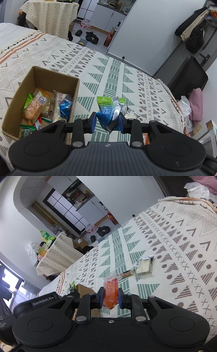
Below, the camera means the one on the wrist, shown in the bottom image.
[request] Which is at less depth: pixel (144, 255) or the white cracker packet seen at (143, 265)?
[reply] The white cracker packet seen at (143, 265).
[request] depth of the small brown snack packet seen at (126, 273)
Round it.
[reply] 35 centimeters.
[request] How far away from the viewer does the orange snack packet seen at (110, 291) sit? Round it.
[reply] 13 centimeters.
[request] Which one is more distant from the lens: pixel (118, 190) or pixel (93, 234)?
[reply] Pixel (93, 234).
